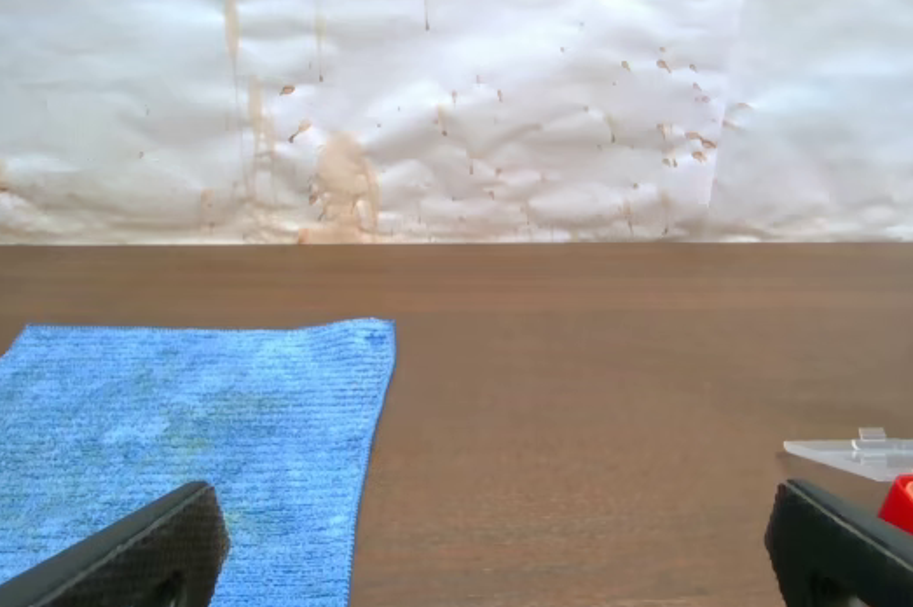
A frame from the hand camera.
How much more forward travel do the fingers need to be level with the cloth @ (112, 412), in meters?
0.212 m.

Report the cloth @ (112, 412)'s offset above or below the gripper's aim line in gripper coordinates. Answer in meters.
0.152 m down.

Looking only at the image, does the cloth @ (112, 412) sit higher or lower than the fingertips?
Higher.

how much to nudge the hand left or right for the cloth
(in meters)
0.257 m to the left.

